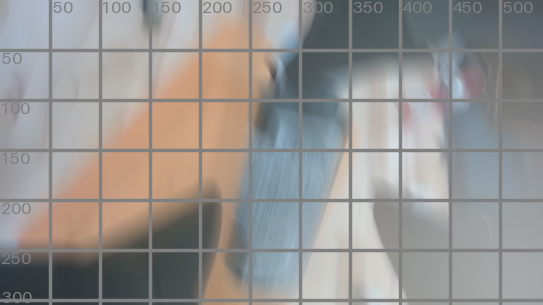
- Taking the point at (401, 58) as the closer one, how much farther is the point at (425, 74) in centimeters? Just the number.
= 44.3
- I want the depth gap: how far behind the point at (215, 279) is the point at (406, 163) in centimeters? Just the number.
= 16.8
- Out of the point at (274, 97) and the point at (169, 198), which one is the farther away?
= point at (169, 198)
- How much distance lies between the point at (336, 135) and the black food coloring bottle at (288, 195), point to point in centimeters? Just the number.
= 2.6
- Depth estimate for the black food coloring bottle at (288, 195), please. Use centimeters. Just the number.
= 9.6
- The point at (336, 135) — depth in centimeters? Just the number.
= 9.2
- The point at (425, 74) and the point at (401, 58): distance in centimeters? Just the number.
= 52.6
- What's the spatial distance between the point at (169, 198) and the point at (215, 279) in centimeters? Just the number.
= 9.2
